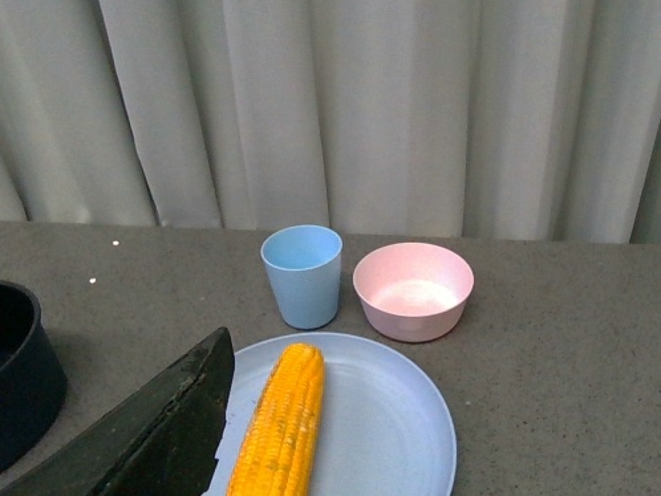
Q1. Are my fingertips within 20 cm of the corn located at (270, 480)?
A1. nope

